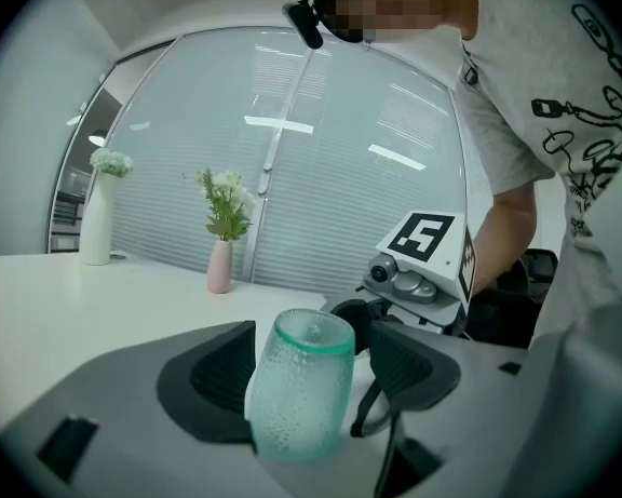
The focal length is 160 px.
Please report the distance between the lens and the spot at pixel (442, 267). Use cm. 10.5 cm
Depth check: is the spot at pixel (430, 136) in front of the spot at pixel (405, 233) from the camera's point of view? Yes or no? no
Depth estimate for the spot at pixel (284, 147), please. Use cm. 59.9 cm
